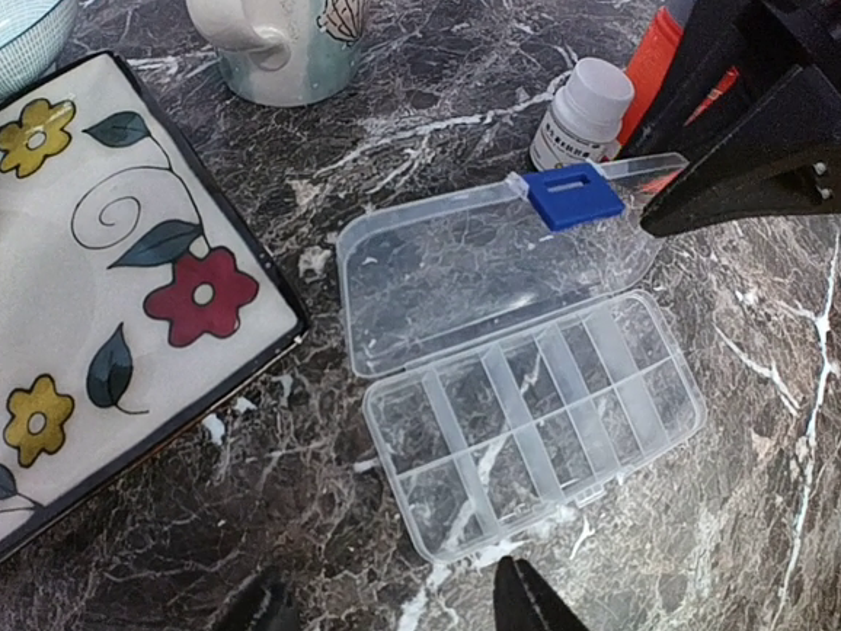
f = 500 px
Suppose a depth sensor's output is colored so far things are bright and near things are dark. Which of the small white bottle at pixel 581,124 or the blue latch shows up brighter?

the small white bottle

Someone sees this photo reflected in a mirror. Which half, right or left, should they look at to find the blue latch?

left

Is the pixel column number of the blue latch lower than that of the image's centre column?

no

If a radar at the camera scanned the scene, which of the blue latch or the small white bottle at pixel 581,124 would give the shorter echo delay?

the blue latch

